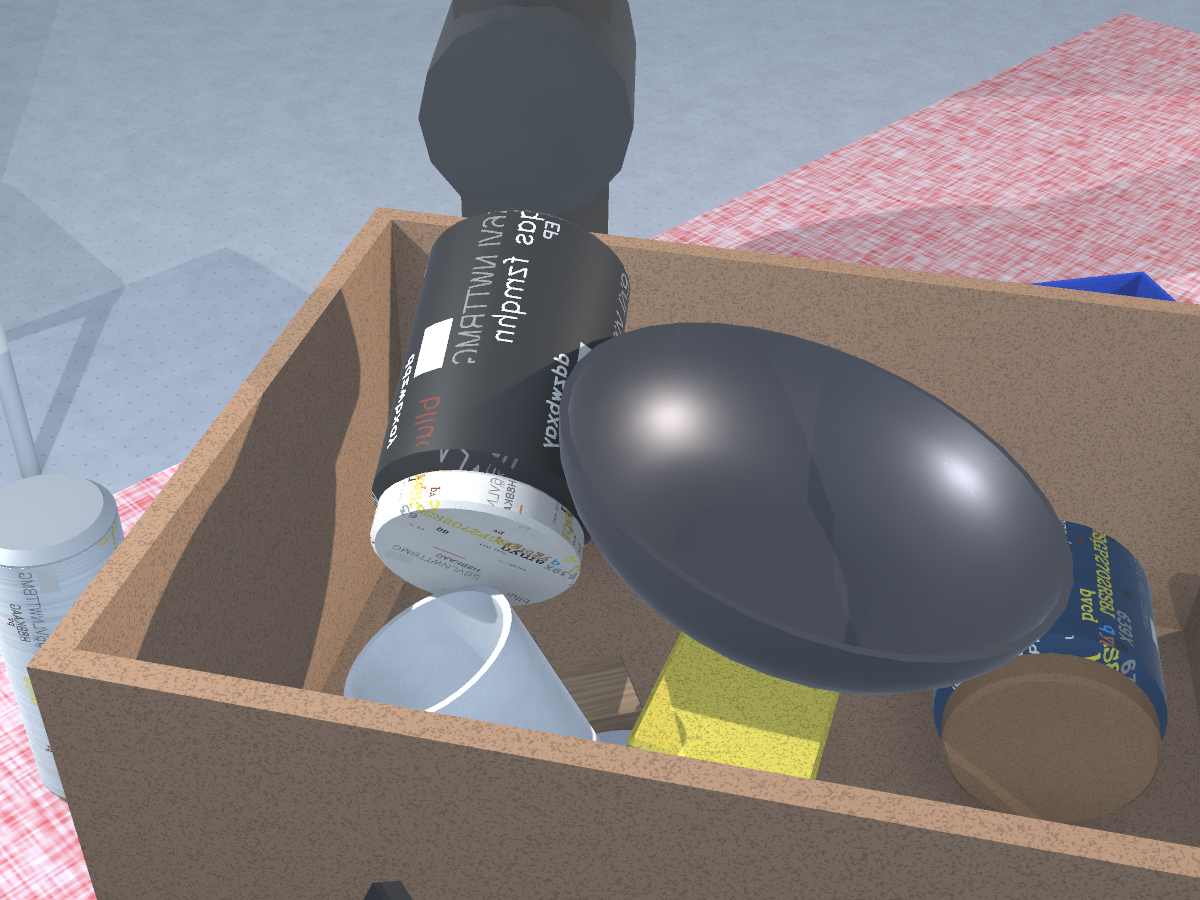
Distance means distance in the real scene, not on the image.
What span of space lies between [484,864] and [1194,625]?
0.392 m

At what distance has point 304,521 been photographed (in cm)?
58.3

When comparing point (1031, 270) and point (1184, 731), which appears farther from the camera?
point (1031, 270)

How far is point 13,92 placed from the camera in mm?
3248

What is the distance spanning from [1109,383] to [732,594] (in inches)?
8.76

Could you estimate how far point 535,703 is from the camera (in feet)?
1.607

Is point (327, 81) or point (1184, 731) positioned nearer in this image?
point (1184, 731)

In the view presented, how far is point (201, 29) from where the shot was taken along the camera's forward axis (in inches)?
141.58

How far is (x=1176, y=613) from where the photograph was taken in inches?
26.34

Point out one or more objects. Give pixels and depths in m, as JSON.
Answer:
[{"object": "bowl", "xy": [808, 509], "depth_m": 0.543}]

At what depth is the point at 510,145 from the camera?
703mm

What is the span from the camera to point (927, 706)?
63.1 centimetres

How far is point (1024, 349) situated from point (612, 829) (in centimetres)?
31.3

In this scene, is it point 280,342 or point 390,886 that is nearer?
point 390,886

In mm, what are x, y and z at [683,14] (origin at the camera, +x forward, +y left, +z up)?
(3754, -220, 1145)

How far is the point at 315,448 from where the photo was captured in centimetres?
58.3

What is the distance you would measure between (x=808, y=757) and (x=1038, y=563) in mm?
110

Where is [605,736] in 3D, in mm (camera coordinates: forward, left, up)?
(581, -2, -117)
